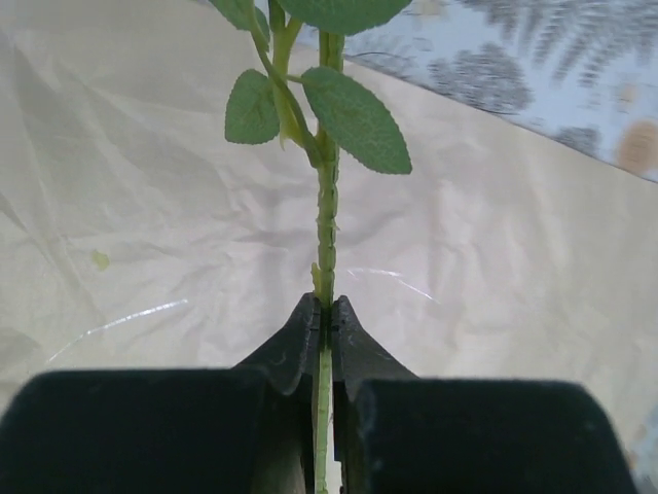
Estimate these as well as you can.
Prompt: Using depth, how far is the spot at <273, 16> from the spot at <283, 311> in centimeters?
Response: My estimate is 16.6 centimeters.

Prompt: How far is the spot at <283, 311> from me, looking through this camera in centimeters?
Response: Looks like 23.3 centimeters.

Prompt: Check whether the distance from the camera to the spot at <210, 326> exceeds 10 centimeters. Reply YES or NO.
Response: YES.

